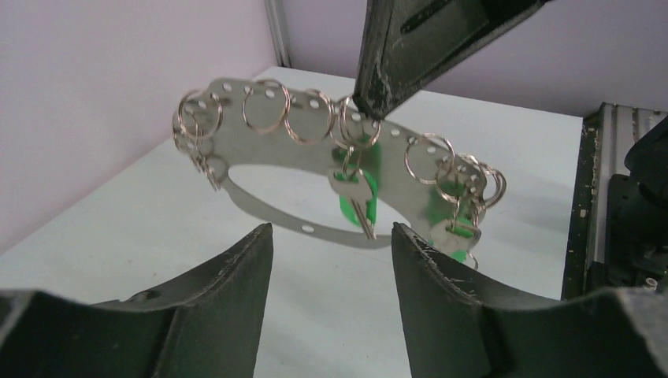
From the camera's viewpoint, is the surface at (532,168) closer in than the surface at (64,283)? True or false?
False
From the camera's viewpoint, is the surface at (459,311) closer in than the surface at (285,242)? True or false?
True
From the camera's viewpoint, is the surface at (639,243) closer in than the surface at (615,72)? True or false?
True
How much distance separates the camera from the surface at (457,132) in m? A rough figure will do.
0.60 m
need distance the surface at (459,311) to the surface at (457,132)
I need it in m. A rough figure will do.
0.58 m
